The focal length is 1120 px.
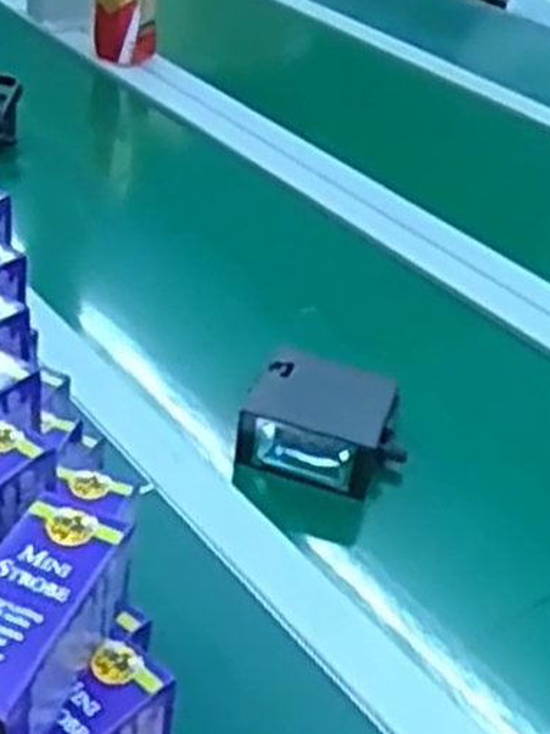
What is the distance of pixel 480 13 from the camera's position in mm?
1843

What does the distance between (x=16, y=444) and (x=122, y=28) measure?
87.5cm

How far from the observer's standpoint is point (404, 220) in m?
1.06

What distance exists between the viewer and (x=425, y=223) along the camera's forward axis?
41.06 inches

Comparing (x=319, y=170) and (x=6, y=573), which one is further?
(x=319, y=170)

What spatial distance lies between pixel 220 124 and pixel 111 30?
0.544 ft

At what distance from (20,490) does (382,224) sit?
691 millimetres

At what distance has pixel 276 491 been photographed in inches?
29.43

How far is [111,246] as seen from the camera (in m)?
1.45

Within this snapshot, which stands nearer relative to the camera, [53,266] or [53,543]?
[53,543]

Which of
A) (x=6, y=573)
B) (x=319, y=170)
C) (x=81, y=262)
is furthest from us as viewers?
(x=81, y=262)

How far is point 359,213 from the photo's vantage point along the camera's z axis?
1.12 meters

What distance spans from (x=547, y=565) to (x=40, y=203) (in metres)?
0.73

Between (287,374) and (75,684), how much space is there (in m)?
0.33

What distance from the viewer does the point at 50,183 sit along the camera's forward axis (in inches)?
53.74

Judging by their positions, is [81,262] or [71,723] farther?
[81,262]

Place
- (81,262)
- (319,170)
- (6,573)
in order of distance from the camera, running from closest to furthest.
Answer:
(6,573)
(319,170)
(81,262)

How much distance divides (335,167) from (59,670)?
79.8cm

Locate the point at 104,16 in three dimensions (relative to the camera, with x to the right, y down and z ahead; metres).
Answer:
(-0.196, -0.400, 1.234)

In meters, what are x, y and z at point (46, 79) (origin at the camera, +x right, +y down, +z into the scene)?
(-0.268, -0.336, 1.272)

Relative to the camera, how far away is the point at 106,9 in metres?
1.22

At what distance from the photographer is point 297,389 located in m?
0.72

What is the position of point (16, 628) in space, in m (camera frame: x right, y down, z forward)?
(-0.089, 0.089, 0.396)
